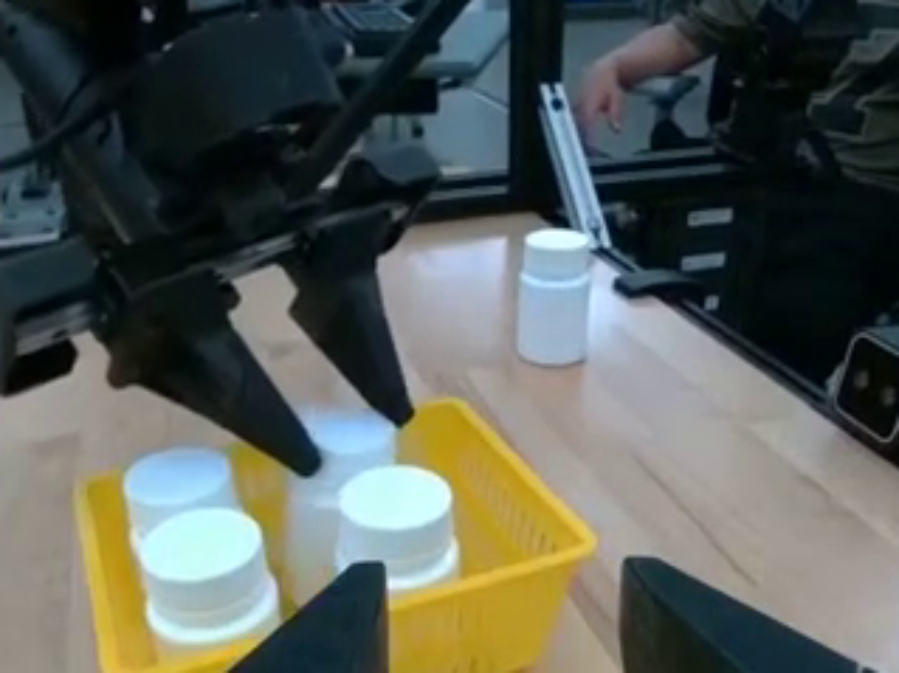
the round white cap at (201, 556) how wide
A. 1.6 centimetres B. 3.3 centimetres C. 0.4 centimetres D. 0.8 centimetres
B
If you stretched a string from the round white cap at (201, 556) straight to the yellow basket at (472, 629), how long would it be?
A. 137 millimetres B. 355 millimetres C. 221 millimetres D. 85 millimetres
D
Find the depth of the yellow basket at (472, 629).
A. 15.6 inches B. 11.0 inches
B
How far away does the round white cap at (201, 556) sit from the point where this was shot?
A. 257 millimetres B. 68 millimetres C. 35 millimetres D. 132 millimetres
A
